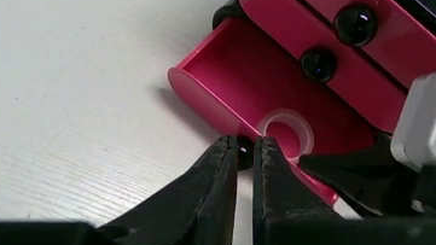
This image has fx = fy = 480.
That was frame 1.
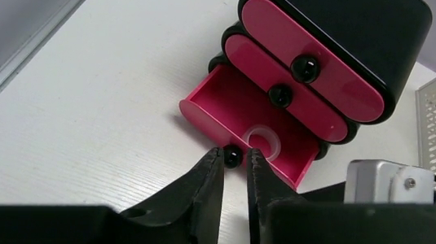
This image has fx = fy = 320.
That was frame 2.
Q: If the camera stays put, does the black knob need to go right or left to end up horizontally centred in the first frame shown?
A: left
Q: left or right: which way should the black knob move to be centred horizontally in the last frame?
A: left
